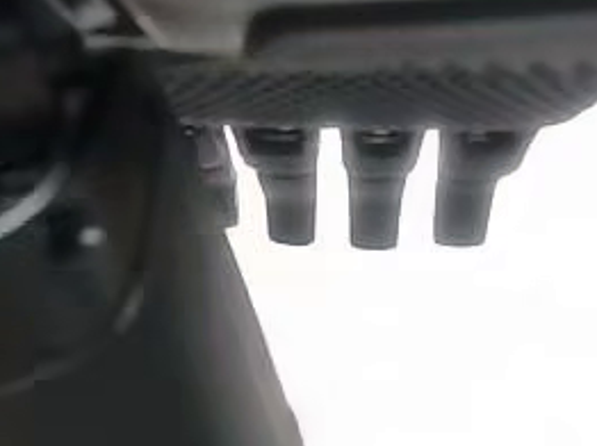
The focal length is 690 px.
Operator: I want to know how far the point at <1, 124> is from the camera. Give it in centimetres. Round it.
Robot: 6 cm
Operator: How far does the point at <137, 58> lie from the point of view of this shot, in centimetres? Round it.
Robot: 6 cm
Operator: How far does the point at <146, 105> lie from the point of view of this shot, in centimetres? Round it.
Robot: 7 cm
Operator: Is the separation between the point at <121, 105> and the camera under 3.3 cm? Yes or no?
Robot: no
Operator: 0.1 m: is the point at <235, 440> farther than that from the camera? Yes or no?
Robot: no
